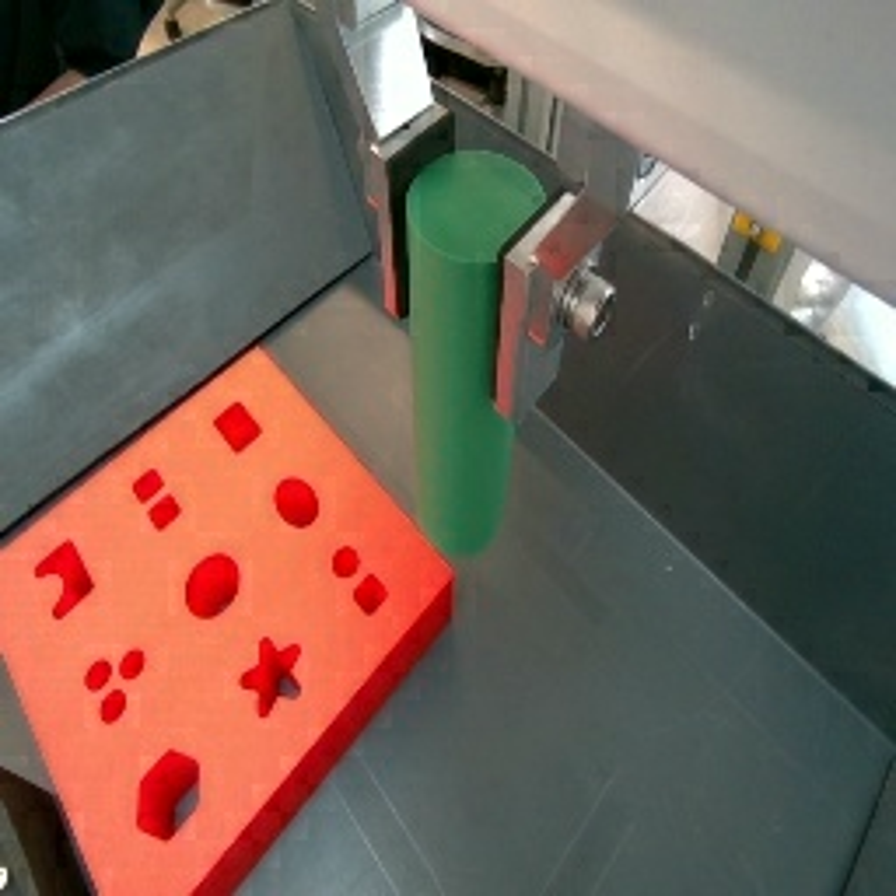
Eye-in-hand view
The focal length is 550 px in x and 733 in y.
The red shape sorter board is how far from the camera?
The depth is 33.6 centimetres.

